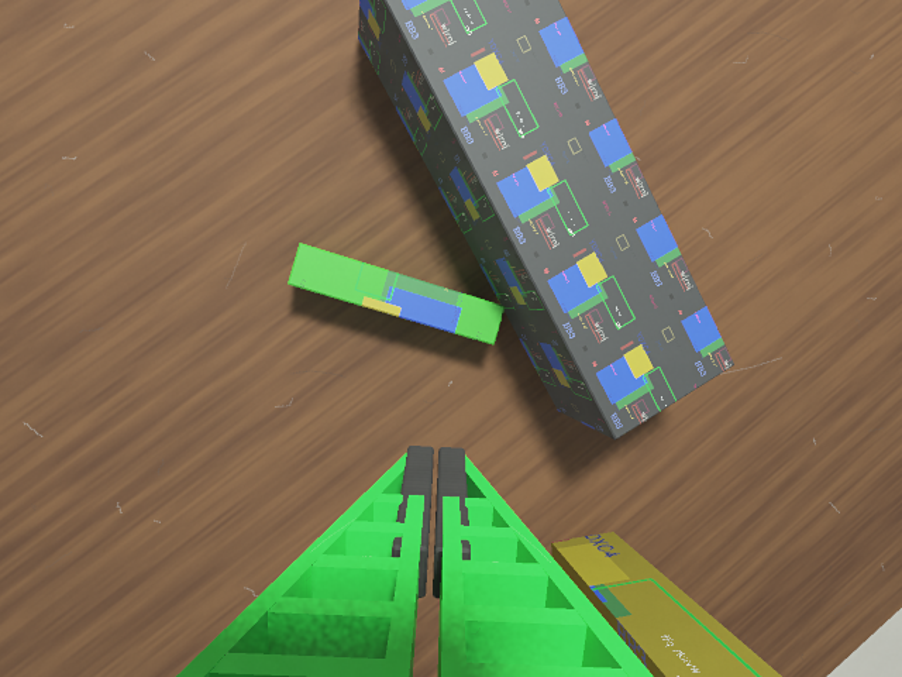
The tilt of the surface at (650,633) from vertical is 0 deg.
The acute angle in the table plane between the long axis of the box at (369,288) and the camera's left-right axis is 17 deg.
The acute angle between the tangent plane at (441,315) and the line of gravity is 90 deg.
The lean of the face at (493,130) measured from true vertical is 90 deg.
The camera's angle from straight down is 11 deg.
